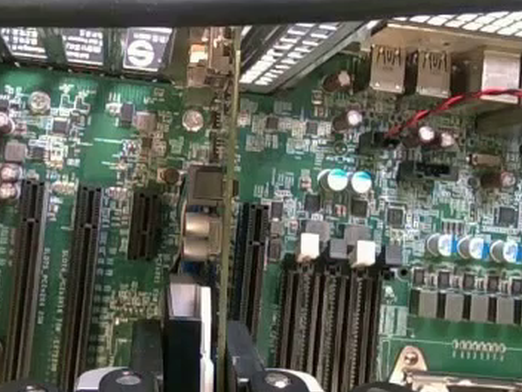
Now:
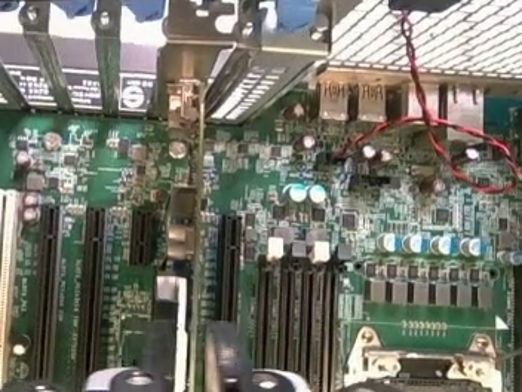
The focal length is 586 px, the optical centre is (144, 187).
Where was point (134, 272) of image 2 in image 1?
[132, 268]
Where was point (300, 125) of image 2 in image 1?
[342, 98]
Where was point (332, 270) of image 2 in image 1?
[376, 276]
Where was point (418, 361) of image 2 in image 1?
[471, 390]
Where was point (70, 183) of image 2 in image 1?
[59, 155]
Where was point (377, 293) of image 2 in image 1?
[427, 306]
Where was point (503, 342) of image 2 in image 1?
out of view
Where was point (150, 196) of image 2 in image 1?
[157, 176]
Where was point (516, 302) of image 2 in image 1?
out of view
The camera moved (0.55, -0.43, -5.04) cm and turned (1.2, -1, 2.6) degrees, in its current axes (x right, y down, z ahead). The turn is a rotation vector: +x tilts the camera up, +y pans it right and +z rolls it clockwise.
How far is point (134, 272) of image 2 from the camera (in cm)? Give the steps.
In image 1: (132, 268)
Lens distortion: small
Corrected for the turn = (132, 268) rotated by (-1.2, 1, -2.6) degrees = (146, 281)
Disparity in x = 146 - 134 = 12 px
Pixels from centre = 146 - 144 = 2 px
Depth = (focal length * move right - pixels from centre * move ahead) / disparity = (586 * 0.55 - 2 * (-5.04)) / 12 = (322.3 - (-10.08)) / 12 = 332.38 / 12 = 27.7 cm
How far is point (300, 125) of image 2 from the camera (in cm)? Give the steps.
In image 1: (342, 98)
Lens distortion: small
Corrected for the turn = (342, 98) rotated by (-1.2, 1, -2.6) degrees = (349, 101)
Disparity in x = 349 - 300 = 49 px
Pixels from centre = 349 - 144 = 205 px
Depth = (focal length * move right - pixels from centre * move ahead) / disparity = (586 * 0.55 - 205 * (-5.04)) / 49 = (322.3 - (-1033.2)) / 49 = 1355.5 / 49 = 27.7 cm
